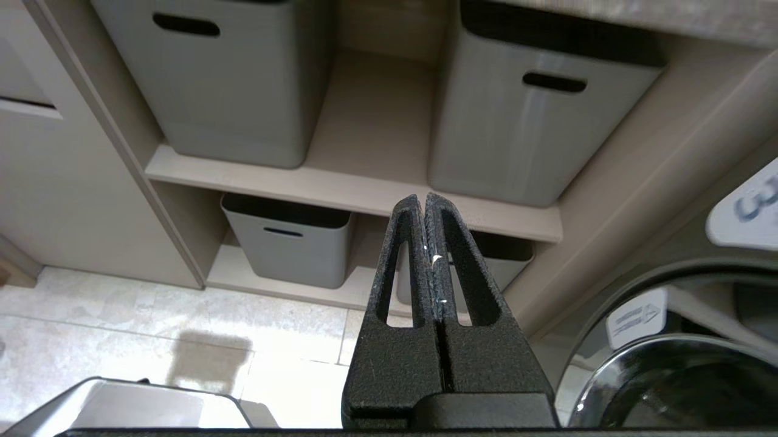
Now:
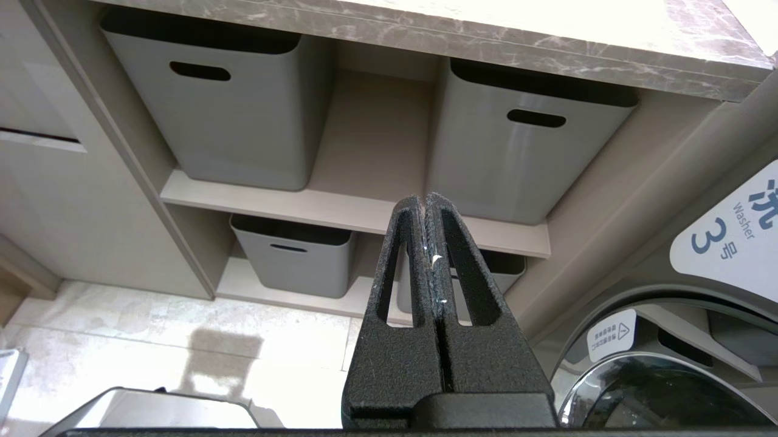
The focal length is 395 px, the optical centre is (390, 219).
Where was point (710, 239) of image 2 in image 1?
[759, 204]
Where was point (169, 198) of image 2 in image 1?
[155, 174]
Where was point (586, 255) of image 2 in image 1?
[603, 235]
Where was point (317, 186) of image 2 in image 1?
[314, 164]
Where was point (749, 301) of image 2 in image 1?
out of view
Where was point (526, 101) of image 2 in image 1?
[544, 61]
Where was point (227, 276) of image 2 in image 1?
[218, 264]
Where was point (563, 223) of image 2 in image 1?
[577, 206]
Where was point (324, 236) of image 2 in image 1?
[321, 218]
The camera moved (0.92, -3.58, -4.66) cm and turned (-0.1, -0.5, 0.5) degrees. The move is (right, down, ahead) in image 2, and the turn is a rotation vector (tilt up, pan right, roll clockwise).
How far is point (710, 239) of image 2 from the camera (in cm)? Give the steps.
Same point in image 1: (759, 204)
Lens distortion: small
With the camera's turn undone = (759, 204) rotated by (0.1, 0.5, -0.5) degrees = (765, 200)
Parallax in x = 765 - 710 = 55 px
Pixels from centre = 765 - 390 = 375 px
Depth = (focal length × move right - pixels from centre × move ahead) / parallax = (395 × 0.92 - 375 × (-4.66)) / 55 = (363.4 - (-1747.5)) / 55 = 2110.9 / 55 = 38.4 cm
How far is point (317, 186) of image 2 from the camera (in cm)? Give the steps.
Same point in image 1: (314, 164)
Lens distortion: small
With the camera's turn undone = (314, 164) rotated by (0.1, 0.5, -0.5) degrees = (317, 164)
Parallax in y = 164 - 186 = -22 px
Pixels from centre = 164 - 219 = -55 px
Depth = (focal length × move down - pixels from centre × move ahead) / parallax = (395 × (-3.58) - (-55) × (-4.66)) / (-22) = (-1414.1 - 256.3) / (-22) = -1670.4 / (-22) = 75.9 cm
